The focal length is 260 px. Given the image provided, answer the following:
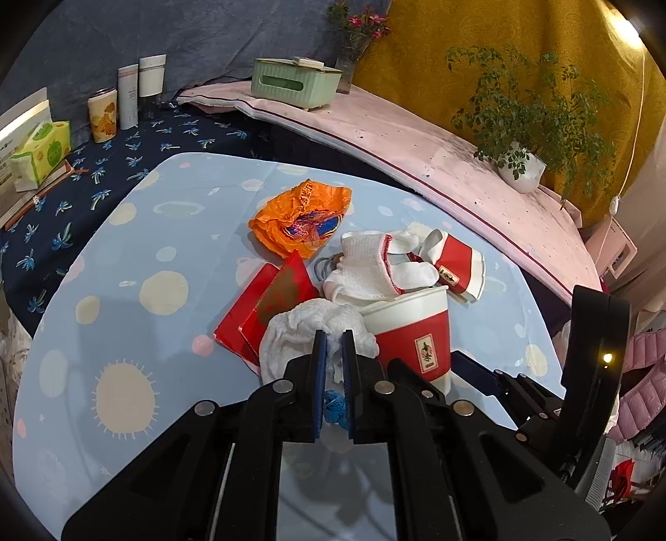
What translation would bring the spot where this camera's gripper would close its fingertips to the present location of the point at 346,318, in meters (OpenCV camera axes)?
(0.007, -0.009, 0.005)

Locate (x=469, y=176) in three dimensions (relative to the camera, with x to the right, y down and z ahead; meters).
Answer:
(0.328, -0.227, 0.530)

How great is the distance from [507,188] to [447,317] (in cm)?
66.5

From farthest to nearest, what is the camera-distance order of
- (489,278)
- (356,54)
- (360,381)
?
1. (356,54)
2. (489,278)
3. (360,381)

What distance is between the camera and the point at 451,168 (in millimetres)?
520

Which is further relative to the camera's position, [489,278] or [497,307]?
[489,278]

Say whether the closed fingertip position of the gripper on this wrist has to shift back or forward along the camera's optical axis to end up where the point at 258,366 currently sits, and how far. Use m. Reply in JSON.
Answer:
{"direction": "forward", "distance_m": 0.053}

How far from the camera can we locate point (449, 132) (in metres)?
0.86

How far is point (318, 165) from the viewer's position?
54.4 centimetres

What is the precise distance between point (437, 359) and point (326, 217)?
0.674 feet

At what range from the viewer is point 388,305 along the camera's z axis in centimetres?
17.2

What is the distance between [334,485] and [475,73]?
1.17 metres

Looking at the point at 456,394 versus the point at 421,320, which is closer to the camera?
the point at 421,320

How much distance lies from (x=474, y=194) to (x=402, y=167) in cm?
15.0

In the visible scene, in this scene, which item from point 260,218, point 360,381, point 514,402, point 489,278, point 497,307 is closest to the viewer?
point 360,381

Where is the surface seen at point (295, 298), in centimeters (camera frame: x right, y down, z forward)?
(-3.1, 2.2, 20.3)

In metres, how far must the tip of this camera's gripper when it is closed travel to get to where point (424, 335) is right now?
0.07

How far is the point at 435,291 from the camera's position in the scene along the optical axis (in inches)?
6.99

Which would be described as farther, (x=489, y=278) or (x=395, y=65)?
(x=395, y=65)

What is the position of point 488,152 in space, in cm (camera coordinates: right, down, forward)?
(43.4, -32.8, 56.8)

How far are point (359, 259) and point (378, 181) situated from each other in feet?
0.97

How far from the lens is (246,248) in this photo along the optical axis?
0.26m

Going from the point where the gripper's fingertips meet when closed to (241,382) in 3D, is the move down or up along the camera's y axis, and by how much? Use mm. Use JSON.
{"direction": "down", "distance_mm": 51}

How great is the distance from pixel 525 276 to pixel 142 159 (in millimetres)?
797

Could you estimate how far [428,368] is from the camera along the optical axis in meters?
0.17

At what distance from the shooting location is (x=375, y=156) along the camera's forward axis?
0.44 meters

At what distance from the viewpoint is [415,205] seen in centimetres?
41.0
